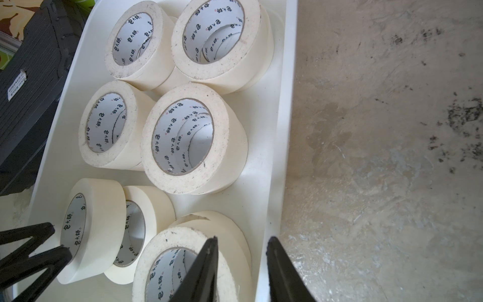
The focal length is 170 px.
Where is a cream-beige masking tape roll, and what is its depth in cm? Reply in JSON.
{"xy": [195, 143], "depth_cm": 26.2}
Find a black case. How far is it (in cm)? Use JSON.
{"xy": [52, 32], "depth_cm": 33.6}
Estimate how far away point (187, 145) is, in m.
0.250
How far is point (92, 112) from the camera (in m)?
0.248
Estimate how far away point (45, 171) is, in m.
0.235
